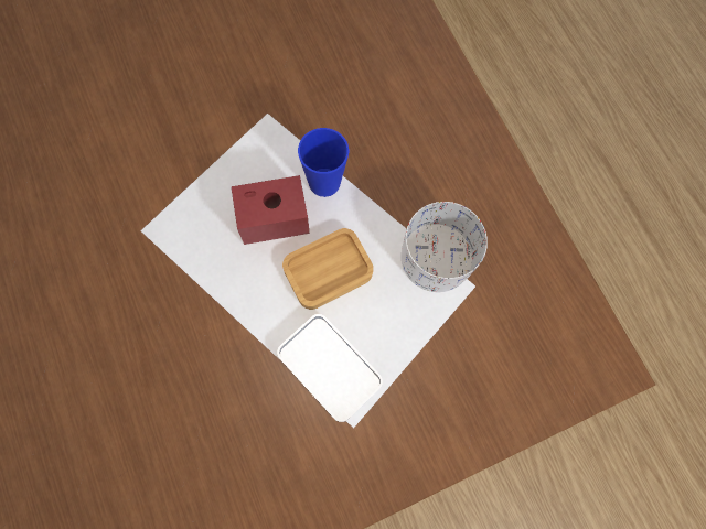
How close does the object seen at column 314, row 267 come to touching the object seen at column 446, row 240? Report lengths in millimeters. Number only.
48
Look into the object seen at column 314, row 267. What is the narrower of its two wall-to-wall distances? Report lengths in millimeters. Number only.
79
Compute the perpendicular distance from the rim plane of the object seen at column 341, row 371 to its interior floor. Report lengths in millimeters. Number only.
21
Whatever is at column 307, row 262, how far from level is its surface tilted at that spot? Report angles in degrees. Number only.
0
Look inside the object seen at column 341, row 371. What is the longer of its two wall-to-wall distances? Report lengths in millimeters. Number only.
144
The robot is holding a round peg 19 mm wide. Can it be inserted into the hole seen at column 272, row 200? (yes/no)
Yes
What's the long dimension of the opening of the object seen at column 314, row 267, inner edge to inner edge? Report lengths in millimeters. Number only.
113
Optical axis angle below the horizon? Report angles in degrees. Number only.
73
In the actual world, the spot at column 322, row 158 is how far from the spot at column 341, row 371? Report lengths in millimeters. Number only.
350
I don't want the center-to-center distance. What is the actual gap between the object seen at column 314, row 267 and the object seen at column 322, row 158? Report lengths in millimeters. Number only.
67
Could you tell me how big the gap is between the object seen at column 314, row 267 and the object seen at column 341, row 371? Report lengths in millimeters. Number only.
14
